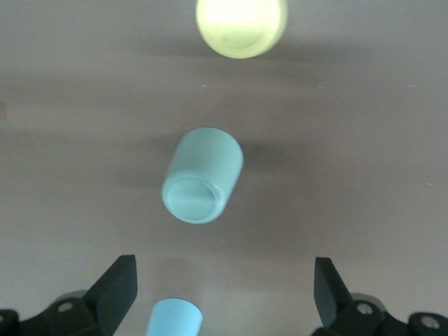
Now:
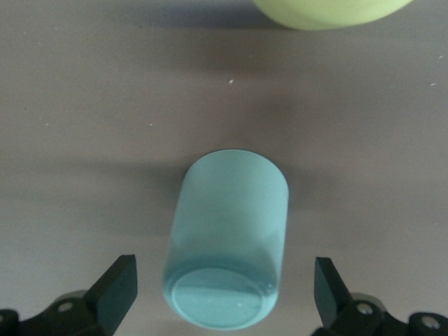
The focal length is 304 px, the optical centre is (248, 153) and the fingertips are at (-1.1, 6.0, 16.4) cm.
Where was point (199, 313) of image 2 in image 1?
[183, 210]
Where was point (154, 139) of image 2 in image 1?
[158, 121]
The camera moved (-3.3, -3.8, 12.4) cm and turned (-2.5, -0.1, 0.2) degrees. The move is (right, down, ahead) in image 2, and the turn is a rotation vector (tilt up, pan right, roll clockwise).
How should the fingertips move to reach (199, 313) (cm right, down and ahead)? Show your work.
Match in image 1: (183, 210)
Lens distortion: small
Corrected for the turn = (183, 210) rotated by (2.5, 0.1, -0.2) degrees = (184, 197)
Parallax in y = 197 − 313 = -116 px
Pixels from centre = 197 − 153 = 44 px
Depth = (focal length × move down − pixels from centre × move ahead) ÷ parallax = (304 × (-3.8) − 44 × 12.4) ÷ (-116) = (-1155.2 − 545.6) ÷ (-116) = -1700.8 ÷ (-116) = 14.7 cm
Right of the camera = (x − centre x) × depth ÷ focal length = (199 − 248) × 14.7 ÷ 304 = -2.4 cm
Down from the camera = (y − centre y) × depth ÷ focal length = (313 − 153) × 14.7 ÷ 304 = 7.7 cm
From the fingertips = (right, down, depth) − fingertips = (-2.4, 7.7, 14.7) − (-1.1, 6.0, 16.4) = (-1.3, 1.7, -1.7) cm
Between the fingers? maybe
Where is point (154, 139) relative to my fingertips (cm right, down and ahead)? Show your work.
Match in image 1: (158, 121)
Lens distortion: small
Corrected for the turn = (158, 121) rotated by (2.5, 0.1, -0.2) degrees = (158, 108)
Parallax in y = 108 − 139 = -31 px
Pixels from centre = 108 − 153 = -45 px
Depth = (focal length × move down − pixels from centre × move ahead) ÷ parallax = (304 × (-3.8) − (-45) × 12.4) ÷ (-31) = (-1155.2 − (-558)) ÷ (-31) = -597.2 ÷ (-31) = 19.3 cm
Right of the camera = (x − centre x) × depth ÷ focal length = (154 − 248) × 19.3 ÷ 304 = -6.0 cm
Down from the camera = (y − centre y) × depth ÷ focal length = (139 − 153) × 19.3 ÷ 304 = -0.9 cm
From the fingertips = (right, down, depth) − fingertips = (-6.0, -0.9, 19.3) − (-1.1, 6.0, 16.4) = (-4.9, -6.9, 2.9) cm
Between the fingers? no
